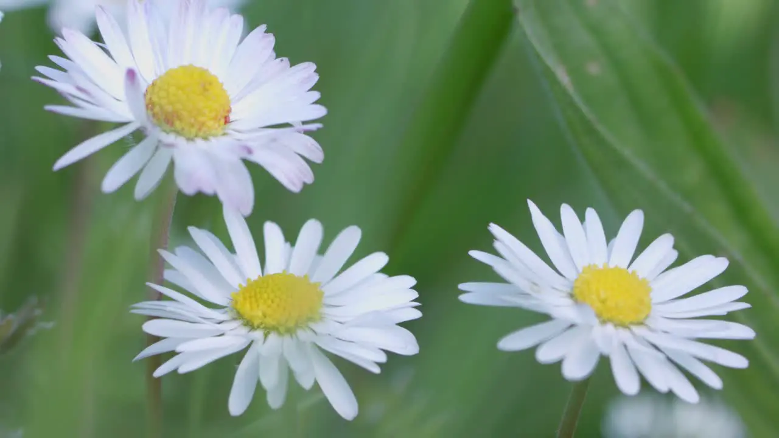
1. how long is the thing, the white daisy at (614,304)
Best guess, 0.9 inches.
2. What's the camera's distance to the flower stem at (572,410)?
The flower stem at (572,410) sits about 4.3 inches away.
